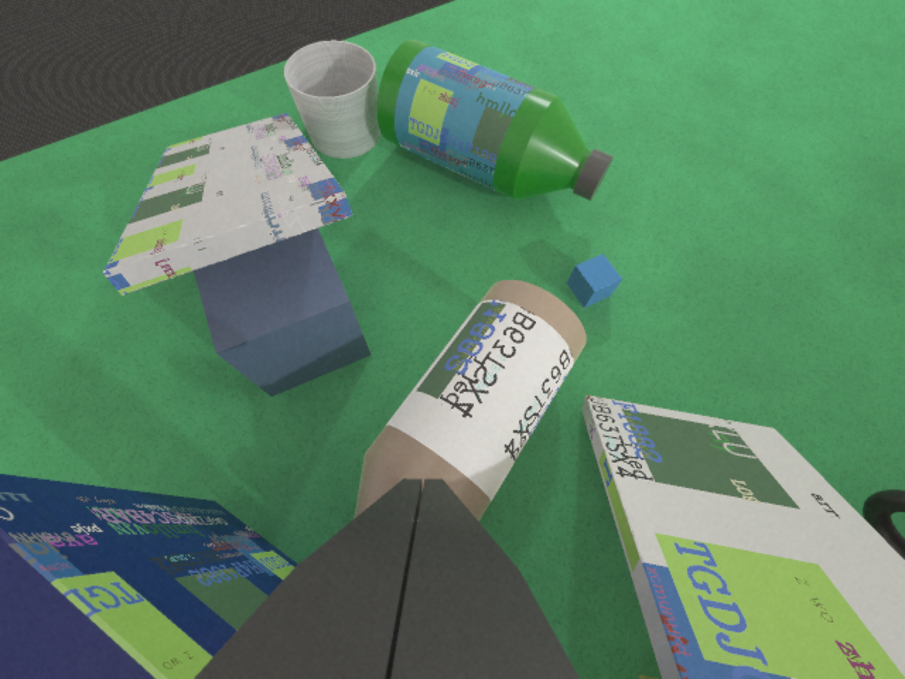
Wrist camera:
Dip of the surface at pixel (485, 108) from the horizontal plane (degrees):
30 deg
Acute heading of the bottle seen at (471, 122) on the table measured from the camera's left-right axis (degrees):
31 deg
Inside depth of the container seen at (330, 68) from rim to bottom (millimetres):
49 millimetres
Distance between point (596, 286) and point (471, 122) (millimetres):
130 millimetres
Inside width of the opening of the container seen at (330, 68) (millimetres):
60 millimetres
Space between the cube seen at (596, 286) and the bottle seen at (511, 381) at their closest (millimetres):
44 millimetres
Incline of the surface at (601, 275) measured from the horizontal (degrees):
0 deg
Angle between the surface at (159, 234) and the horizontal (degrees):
27 deg
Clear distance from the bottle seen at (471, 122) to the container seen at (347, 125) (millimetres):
12 millimetres
